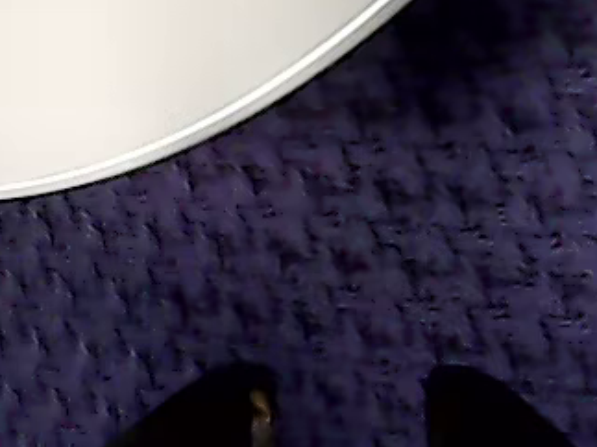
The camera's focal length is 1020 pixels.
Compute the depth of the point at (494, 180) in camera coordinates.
From where the picture was taken, the point at (494, 180) is about 13.2 cm away.

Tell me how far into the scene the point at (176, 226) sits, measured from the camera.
The point at (176, 226) has a depth from the camera of 14.4 cm.

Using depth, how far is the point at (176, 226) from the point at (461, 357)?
The direct distance between the point at (176, 226) and the point at (461, 357) works out to 4.4 cm.

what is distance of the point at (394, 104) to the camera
The distance from the camera to the point at (394, 104) comes out to 13.4 cm.

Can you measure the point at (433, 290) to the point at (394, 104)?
In the real scene, the point at (433, 290) and the point at (394, 104) are separated by 2.7 cm, point to point.

